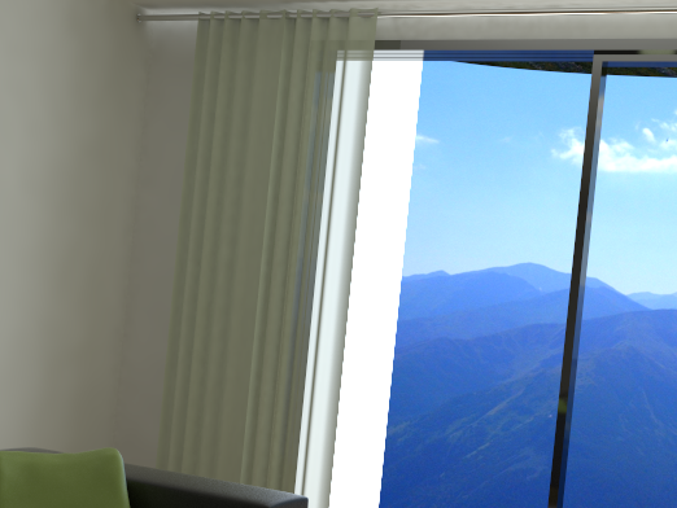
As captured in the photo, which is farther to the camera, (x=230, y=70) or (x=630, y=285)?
(x=630, y=285)

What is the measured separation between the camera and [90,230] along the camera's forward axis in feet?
19.4

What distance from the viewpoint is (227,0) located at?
5.85m

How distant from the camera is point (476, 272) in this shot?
11369 mm

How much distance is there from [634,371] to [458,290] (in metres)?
1.88

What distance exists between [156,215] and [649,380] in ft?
20.9

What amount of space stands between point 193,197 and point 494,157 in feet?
19.7

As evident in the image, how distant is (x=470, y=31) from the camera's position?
547 cm

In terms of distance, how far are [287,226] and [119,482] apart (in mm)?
2631

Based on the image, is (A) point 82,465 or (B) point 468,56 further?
(B) point 468,56

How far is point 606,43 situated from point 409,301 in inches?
248

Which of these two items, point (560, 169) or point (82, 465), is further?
point (560, 169)

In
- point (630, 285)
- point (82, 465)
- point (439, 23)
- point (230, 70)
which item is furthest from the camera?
point (630, 285)

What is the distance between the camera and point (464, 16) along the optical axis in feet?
17.5

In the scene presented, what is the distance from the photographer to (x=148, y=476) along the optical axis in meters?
3.35

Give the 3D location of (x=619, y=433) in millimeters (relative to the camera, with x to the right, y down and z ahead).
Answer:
(2731, 1744, 11010)

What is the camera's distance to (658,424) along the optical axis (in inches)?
429

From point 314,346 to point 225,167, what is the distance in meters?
1.04

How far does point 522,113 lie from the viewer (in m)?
11.4

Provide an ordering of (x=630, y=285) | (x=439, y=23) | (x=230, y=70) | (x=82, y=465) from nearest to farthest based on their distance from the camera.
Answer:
(x=82, y=465), (x=439, y=23), (x=230, y=70), (x=630, y=285)

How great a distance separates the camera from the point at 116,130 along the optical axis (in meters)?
6.05

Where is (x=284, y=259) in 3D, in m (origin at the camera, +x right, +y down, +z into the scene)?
(-0.26, 0.03, 5.68)

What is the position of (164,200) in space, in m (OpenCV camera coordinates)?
(-0.92, -0.28, 6.15)
